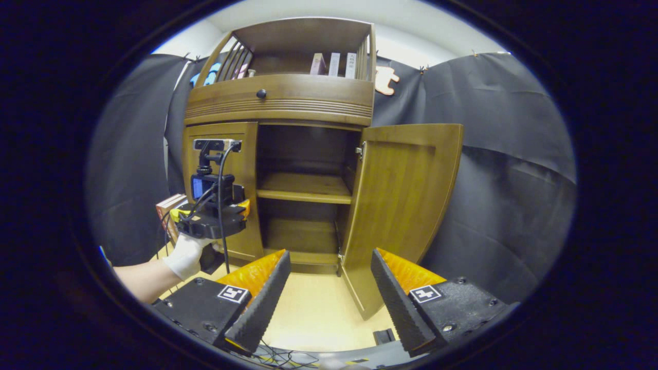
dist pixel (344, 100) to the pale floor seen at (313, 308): 71.4 cm
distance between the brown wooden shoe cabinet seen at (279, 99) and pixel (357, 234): 45.5 cm
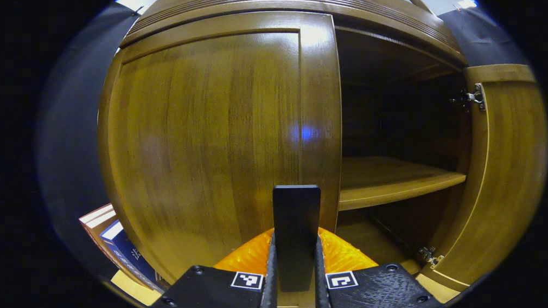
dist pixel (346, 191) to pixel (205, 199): 15.0 cm
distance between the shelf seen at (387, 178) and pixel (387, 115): 31.4 cm
